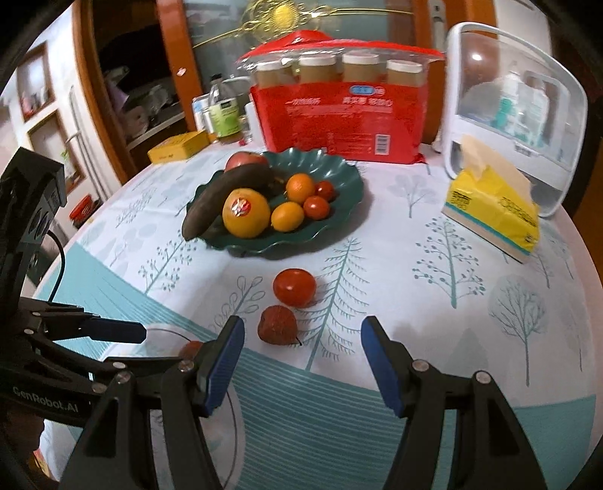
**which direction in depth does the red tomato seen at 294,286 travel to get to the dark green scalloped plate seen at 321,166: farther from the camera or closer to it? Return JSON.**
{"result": "farther"}

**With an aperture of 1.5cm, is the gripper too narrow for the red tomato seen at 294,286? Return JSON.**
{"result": true}

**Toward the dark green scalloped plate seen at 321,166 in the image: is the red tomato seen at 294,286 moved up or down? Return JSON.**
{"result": "up"}

